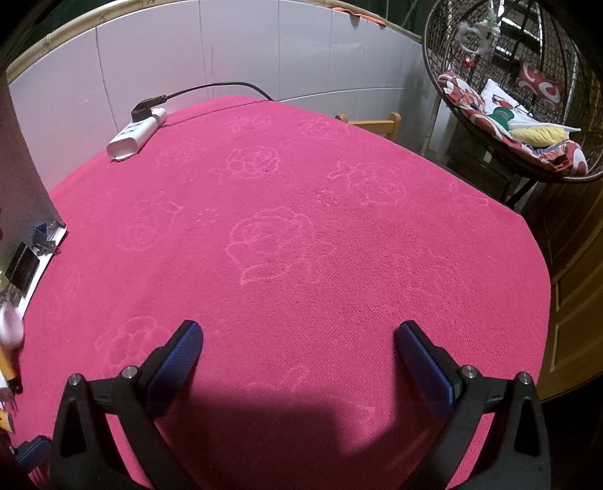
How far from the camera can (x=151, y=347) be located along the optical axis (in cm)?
10.0

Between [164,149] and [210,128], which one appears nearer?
[164,149]

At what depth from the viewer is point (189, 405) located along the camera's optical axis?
0.084 m

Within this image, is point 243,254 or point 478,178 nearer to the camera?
point 243,254

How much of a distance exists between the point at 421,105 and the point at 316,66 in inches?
42.22

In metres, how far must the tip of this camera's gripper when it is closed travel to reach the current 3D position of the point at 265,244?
0.049

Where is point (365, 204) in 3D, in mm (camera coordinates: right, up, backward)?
(48, 36, -162)

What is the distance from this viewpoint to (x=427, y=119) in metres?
1.323

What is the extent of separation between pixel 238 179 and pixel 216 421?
17.2cm

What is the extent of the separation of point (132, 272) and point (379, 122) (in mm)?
696

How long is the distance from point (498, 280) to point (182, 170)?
284mm

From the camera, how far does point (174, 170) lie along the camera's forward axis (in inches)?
7.83

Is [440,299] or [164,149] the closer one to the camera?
[440,299]

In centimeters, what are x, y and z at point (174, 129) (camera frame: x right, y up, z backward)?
(-18.4, 18.3, -27.0)

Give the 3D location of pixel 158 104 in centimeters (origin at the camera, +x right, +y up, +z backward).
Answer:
(-20.9, 22.3, -24.3)

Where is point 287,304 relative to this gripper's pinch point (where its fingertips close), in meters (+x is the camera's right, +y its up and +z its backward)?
(-0.007, 0.011, 0.012)

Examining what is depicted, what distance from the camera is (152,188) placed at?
0.182 m

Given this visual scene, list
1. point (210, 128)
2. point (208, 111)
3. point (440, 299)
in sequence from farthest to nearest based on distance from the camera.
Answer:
point (208, 111)
point (210, 128)
point (440, 299)

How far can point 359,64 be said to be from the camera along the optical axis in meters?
0.576

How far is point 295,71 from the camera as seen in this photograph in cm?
45.6

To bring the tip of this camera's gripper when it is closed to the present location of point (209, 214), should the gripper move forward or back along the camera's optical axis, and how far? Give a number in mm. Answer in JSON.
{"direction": "forward", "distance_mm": 28}

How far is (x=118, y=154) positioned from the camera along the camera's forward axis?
0.225 metres

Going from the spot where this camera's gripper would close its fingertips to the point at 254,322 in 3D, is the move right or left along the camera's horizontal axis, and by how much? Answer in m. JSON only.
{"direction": "left", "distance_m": 0.024}

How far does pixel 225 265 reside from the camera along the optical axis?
0.432 ft

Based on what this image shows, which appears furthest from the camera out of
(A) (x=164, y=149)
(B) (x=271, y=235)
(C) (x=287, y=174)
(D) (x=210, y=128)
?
(D) (x=210, y=128)

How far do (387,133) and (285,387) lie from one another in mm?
734

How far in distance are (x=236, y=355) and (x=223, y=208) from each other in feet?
0.344
